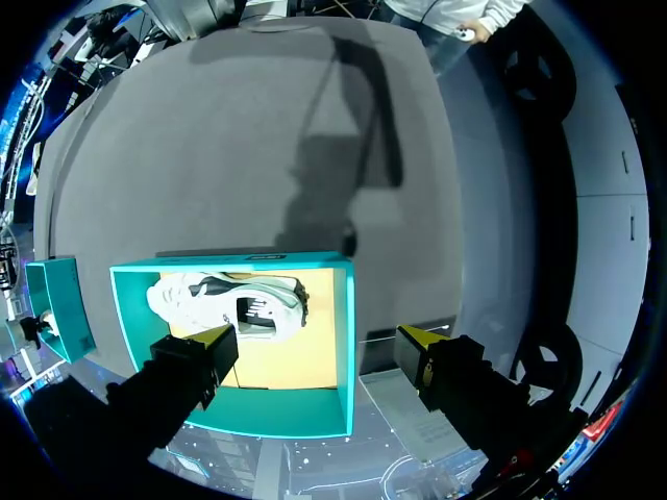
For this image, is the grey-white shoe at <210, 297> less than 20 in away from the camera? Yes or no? yes
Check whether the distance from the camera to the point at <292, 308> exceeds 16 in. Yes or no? no
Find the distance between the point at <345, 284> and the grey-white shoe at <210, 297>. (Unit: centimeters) 19.4 cm
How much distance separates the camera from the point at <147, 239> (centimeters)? 35.3 cm
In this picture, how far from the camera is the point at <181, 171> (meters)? 0.349 m
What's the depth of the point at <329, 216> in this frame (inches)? 14.9 in
